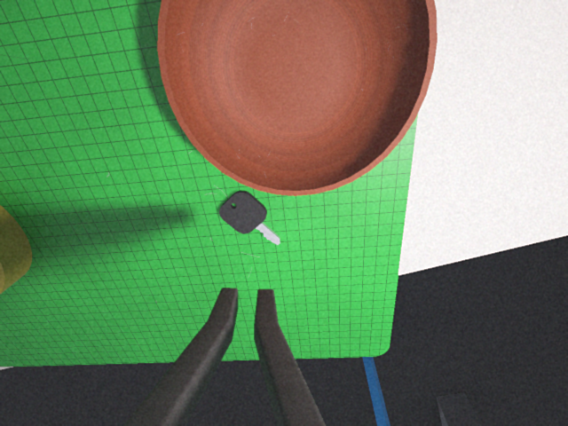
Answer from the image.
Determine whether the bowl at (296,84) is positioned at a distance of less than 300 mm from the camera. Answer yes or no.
yes
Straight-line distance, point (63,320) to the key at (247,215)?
Around 217 mm.
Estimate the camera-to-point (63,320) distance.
Roughly 260 mm from the viewpoint.
